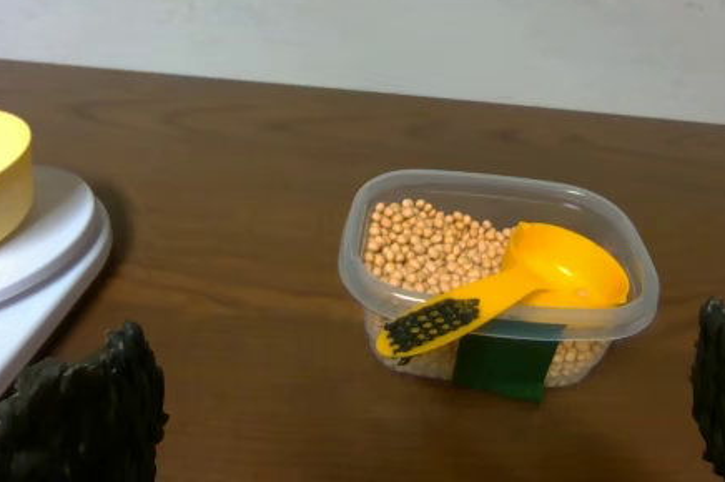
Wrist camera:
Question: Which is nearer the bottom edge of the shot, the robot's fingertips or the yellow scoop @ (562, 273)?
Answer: the robot's fingertips

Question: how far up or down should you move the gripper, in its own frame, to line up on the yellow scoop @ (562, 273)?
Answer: down: 9.9cm

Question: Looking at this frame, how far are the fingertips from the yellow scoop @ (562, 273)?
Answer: ~21.8cm

